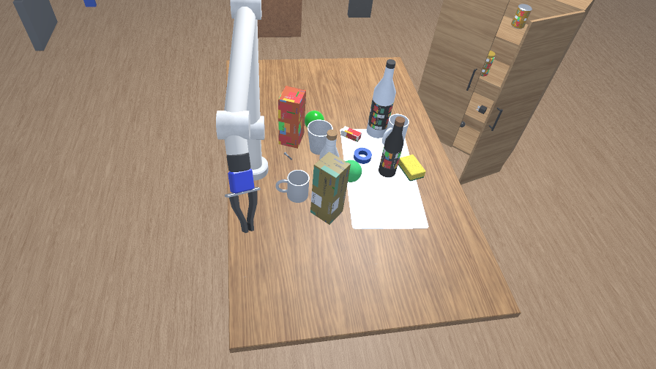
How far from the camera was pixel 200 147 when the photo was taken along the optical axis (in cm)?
277.5

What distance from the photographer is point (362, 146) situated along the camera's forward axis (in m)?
1.597

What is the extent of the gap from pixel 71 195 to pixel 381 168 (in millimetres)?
1873

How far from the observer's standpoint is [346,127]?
5.314ft

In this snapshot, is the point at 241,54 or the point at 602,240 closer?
the point at 241,54

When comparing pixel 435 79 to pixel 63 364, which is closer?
pixel 63 364

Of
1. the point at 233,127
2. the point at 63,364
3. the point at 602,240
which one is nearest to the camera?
the point at 233,127

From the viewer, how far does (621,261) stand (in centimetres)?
243.9

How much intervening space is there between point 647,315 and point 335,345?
63.06 inches

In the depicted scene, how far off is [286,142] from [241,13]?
1.716ft

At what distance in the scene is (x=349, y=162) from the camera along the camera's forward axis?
4.711 ft

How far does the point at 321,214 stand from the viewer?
4.412 feet

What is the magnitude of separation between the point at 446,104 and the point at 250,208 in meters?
1.980

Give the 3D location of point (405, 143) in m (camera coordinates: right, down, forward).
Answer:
(0.285, -0.150, 1.625)

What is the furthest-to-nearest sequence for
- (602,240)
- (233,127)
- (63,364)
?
(602,240), (63,364), (233,127)

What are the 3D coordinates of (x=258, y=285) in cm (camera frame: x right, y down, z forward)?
(-19.0, 27.4, 119.8)

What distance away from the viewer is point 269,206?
1.383 metres

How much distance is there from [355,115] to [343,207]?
487mm

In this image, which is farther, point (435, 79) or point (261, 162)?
point (435, 79)

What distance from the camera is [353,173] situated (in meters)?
1.423

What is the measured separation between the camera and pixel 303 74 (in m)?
1.869

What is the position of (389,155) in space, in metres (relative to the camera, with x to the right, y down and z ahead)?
(0.199, -0.094, 1.430)

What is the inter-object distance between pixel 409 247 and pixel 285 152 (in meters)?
0.537
